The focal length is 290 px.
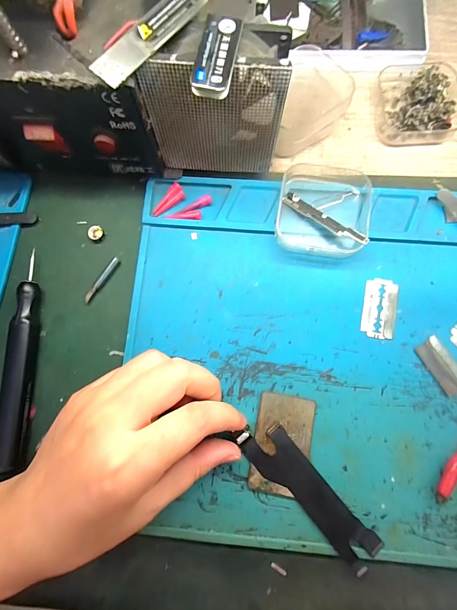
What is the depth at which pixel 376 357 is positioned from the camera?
20.2cm

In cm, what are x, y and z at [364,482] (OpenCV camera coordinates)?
(8.8, 11.4, 18.8)

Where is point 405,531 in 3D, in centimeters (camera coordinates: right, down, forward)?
(11.1, 14.1, 18.2)

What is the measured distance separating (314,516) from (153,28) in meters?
0.286

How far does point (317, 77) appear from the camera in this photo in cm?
23.4

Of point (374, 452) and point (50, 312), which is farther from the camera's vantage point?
point (50, 312)

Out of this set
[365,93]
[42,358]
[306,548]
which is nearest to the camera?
[306,548]

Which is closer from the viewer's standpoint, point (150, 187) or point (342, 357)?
point (342, 357)

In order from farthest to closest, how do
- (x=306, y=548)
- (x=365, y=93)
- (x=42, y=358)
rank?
1. (x=365, y=93)
2. (x=42, y=358)
3. (x=306, y=548)

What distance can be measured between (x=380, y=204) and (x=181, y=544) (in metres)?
0.271

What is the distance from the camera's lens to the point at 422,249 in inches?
8.44

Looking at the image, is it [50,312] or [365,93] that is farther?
[365,93]

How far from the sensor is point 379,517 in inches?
7.22

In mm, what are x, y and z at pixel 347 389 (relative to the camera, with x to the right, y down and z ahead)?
(81, 57, 199)

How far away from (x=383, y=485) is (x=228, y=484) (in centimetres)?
10.0

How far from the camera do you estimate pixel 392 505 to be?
18.4cm

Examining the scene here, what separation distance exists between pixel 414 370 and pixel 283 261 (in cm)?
11.6

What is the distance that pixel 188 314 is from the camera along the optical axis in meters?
0.211

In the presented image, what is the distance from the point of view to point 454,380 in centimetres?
19.6

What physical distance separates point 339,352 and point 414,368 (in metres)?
0.051

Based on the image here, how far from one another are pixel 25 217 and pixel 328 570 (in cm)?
32.3

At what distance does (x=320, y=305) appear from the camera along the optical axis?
0.210 m

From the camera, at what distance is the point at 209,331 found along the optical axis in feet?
0.682
